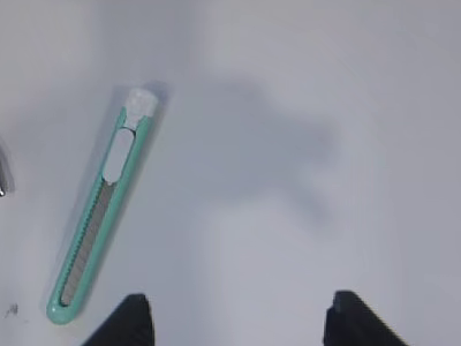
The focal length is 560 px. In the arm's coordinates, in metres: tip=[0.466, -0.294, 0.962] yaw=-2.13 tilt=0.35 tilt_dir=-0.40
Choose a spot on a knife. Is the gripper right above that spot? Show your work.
Knife: at (98, 234)
Going straight down, the gripper lands at: (249, 211)
Offset right in the picture ~ -0.077 m
Offset up in the picture ~ -0.011 m
Picture right, in the arm's axes = (cos(yaw), sin(yaw)) = (cos(-2.13), sin(-2.13)) = (-0.531, -0.848)
Picture up, in the arm's axes = (-sin(yaw), cos(yaw)) = (0.848, -0.531)
Move = offset right * picture right + offset up * picture up = -0.077 * (-0.531, -0.848) + (-0.011) * (0.848, -0.531) = (0.032, 0.071) m
Goal = tip + move = (0.466, -0.294) + (0.032, 0.071) = (0.498, -0.223) m
Length of the move = sqrt(0.032**2 + 0.071**2) = 0.078 m
Lined up (within 0.02 m)? 0.078 >= 0.02, so no
